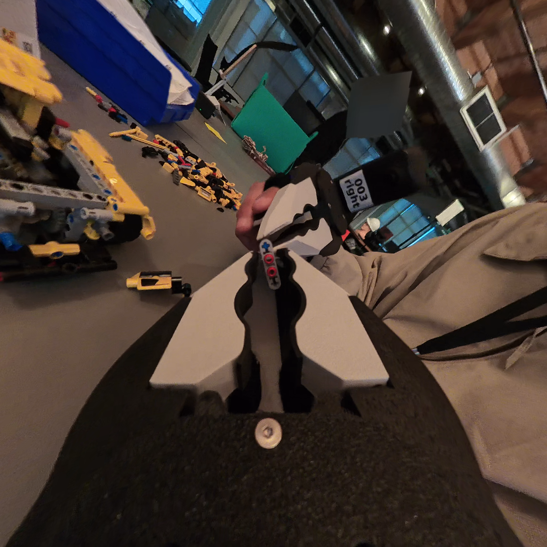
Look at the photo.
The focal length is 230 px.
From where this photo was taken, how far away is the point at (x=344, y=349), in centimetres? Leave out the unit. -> 7.3
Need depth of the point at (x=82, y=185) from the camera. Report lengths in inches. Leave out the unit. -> 6.6
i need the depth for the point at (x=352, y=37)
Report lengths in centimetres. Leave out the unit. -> 381.9
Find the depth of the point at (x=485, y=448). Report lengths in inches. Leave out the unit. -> 7.6
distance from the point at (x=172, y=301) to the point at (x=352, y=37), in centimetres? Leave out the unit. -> 553.9
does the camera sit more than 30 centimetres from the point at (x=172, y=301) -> no
